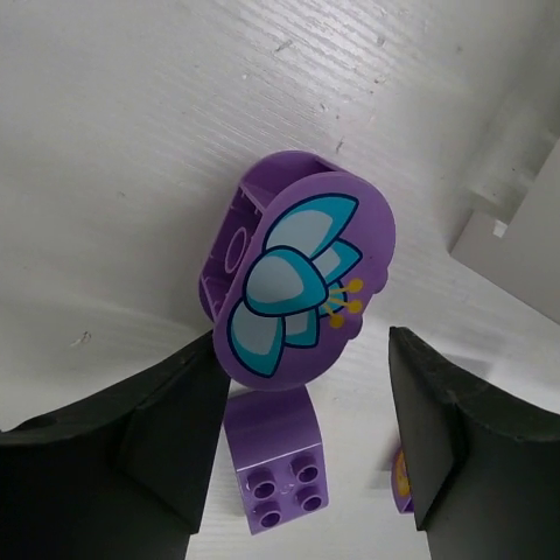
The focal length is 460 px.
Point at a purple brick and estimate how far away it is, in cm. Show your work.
Position in the image: (274, 457)
Edges: (233, 467), (323, 444)
Size in the image = sqrt((323 - 233)**2 + (467 - 444)**2) = 93 px
True size ~ 3.1 cm
Distance from the camera = focal length * true size / size in the image = 460 * 3.1 / 93 = 15.3 cm
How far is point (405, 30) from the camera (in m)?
0.129
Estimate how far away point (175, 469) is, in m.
0.097
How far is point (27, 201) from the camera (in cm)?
11.4
